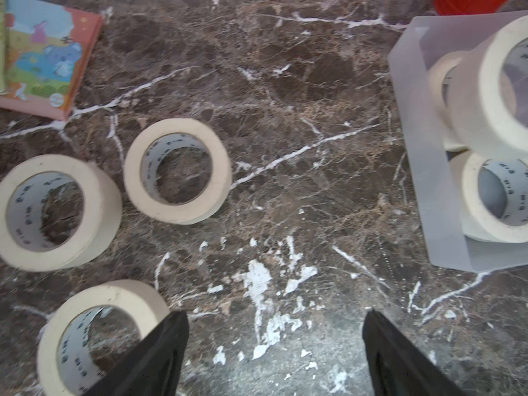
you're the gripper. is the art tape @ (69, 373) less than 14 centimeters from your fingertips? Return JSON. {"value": false}
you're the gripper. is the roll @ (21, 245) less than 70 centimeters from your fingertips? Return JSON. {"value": true}
